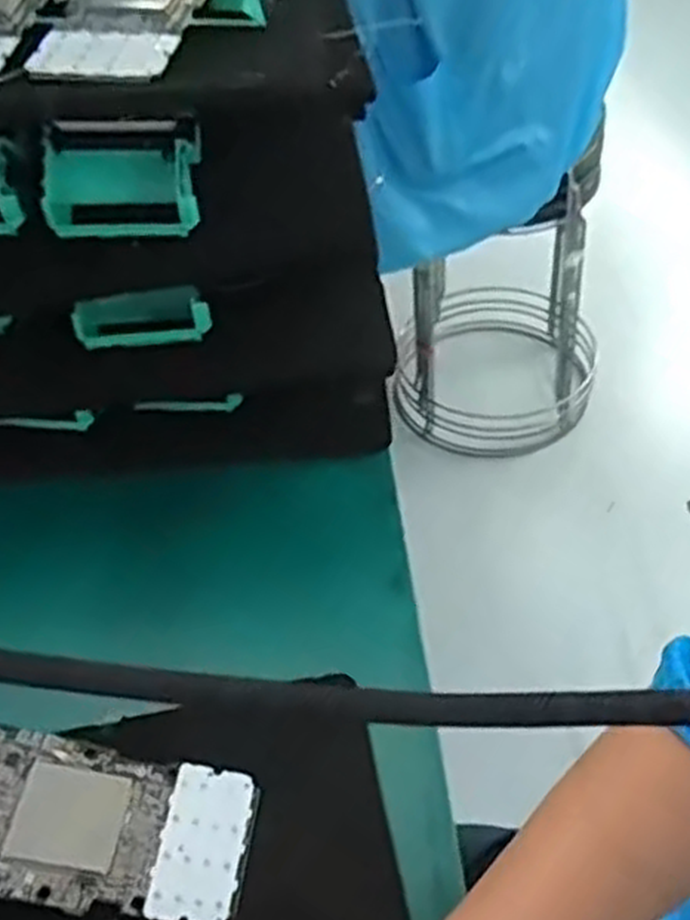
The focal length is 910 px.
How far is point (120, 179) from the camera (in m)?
0.414
